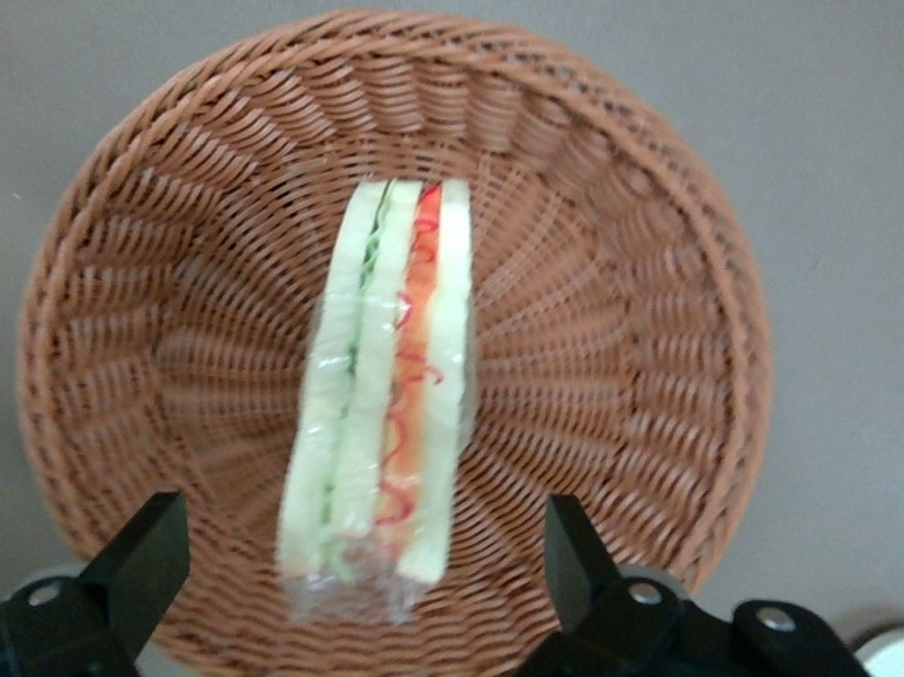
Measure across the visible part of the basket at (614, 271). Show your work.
Physical span ≈ 28.6 cm
Edge pixels: (19, 343), (768, 343)
Span in the image = 768 - 19 = 749 px
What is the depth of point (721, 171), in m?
0.27
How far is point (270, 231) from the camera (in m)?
0.27
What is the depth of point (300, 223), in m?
0.27
